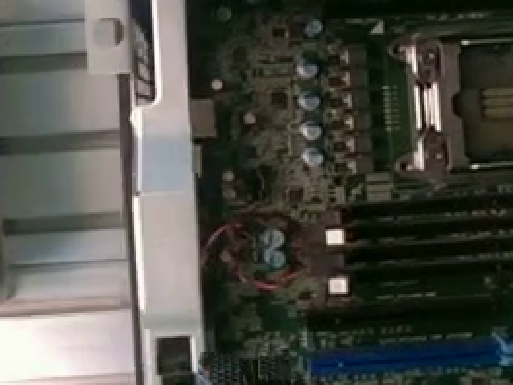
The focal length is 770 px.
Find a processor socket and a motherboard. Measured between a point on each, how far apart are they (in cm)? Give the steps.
Processor socket: at (500, 94), depth ≈ 36.5 cm
Motherboard: at (457, 117), depth ≈ 36.2 cm
Gap in the image plane ≈ 2.4 cm
Depth gap = 36.5 − 36.2 = 0.3 cm
Total distance = √(gap in the image plane² + depth gap²) = √(2.4² + 0.3²) = 2.4 cm
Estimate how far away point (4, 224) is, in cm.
37.7
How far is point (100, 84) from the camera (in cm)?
38.2
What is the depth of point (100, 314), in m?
0.38
